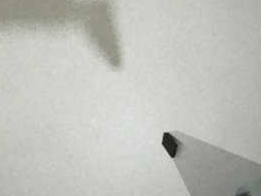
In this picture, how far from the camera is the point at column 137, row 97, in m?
Depth: 0.186 meters.
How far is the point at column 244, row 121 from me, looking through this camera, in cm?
23.9 centimeters from the camera.
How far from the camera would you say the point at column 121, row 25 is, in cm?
That's 16.4 centimeters.
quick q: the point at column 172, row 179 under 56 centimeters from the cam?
Yes.
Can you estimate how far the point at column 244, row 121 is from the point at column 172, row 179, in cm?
Roughly 10.7 centimeters in a straight line.
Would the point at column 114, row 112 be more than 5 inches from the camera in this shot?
Yes.
